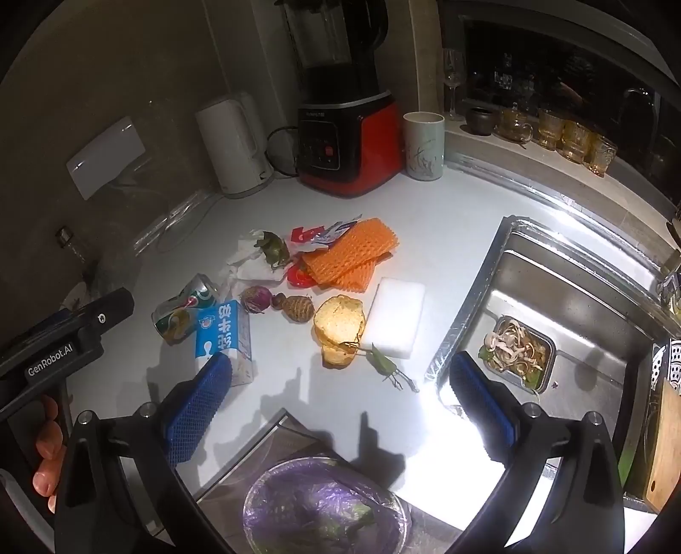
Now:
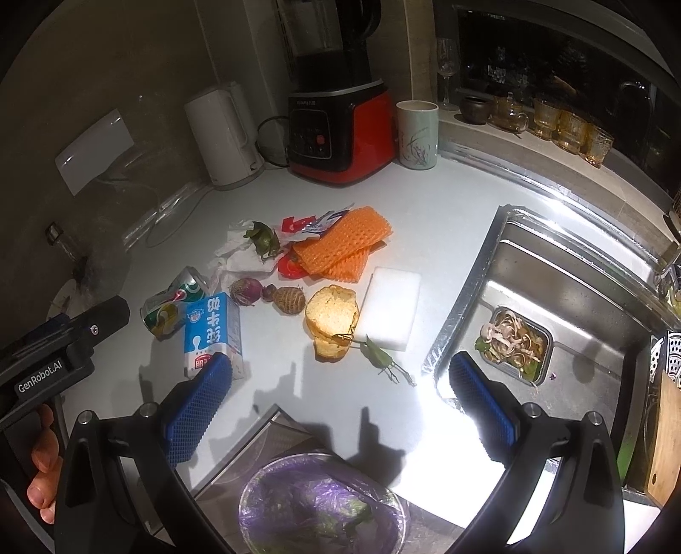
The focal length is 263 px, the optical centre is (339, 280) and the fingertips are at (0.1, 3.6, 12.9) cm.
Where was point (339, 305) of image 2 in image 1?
[346, 314]
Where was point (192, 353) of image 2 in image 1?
[203, 358]
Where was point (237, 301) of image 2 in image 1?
[247, 308]
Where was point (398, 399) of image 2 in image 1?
[401, 405]
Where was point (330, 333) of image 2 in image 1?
[337, 340]
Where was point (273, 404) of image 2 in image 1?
[281, 408]
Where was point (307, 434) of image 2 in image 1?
[312, 439]
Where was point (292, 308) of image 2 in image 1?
[301, 317]
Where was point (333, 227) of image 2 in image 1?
[341, 238]
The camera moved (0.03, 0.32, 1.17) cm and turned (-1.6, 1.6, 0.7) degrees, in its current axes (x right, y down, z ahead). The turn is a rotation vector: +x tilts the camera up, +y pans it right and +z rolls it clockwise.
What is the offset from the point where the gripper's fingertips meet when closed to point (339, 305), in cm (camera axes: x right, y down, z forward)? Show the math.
Match in image 1: (346, 314)
Lens distortion: small
Without the rotation = (346, 314) rotated by (1.6, -1.6, -0.7) degrees = (339, 307)
Shift in y = 307 - 305 = 2 px, too small to triangulate
Depth by eye ≈ 29.7 cm
Right of the camera = (x - centre x) · depth / focal length = (339 - 339) · 29.7 / 263 = 0.0 cm
Down from the camera = (y - centre y) · depth / focal length = (305 - 280) · 29.7 / 263 = 2.8 cm
From the fingertips = (right, down, depth) - fingertips = (0.0, 2.8, 29.7) - (0.1, 3.6, 12.9) = (-0.1, -0.8, 16.8) cm
Between the fingers? no
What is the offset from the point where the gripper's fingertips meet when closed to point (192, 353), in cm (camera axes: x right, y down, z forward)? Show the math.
Match in image 1: (203, 358)
Lens distortion: too large to triangulate
Depth by eye ≈ 26.7 cm
Right of the camera ≈ -17.4 cm
Down from the camera ≈ 8.6 cm
From the fingertips = (right, down, depth) - fingertips = (-17.4, 8.6, 26.7) - (0.1, 3.6, 12.9) = (-17.5, 5.0, 13.8) cm
Between the fingers? no
